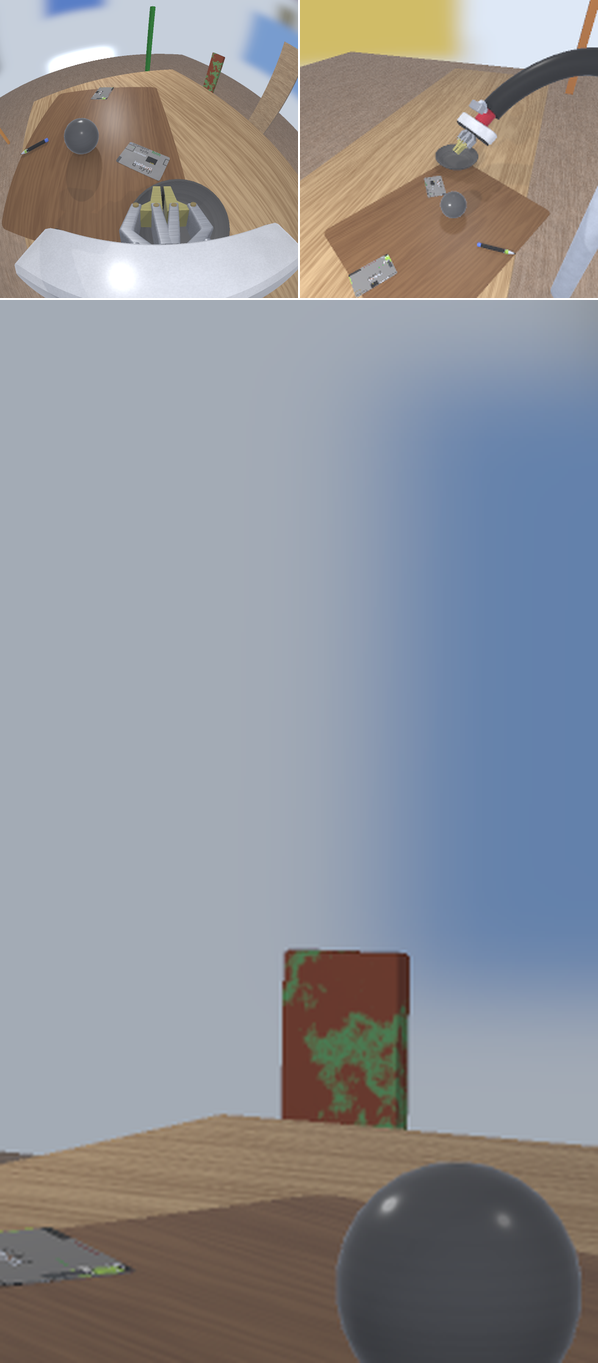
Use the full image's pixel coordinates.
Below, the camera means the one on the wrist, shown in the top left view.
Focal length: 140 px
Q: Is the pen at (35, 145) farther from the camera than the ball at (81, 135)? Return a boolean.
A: True
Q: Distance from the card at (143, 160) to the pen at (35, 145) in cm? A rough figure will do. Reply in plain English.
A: Approximately 25 centimeters.
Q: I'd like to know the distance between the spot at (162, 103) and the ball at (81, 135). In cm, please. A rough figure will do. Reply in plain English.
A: Somewhere around 26 centimeters.
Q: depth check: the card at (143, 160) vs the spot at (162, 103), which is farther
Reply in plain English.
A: The spot at (162, 103) is more distant.
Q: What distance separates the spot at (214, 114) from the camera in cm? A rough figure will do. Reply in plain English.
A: It's 37 centimeters away.
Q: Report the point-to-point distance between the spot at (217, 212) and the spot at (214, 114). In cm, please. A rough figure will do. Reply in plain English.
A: I'd say 30 centimeters.
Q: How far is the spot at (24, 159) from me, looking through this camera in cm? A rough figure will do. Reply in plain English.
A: Approximately 22 centimeters.
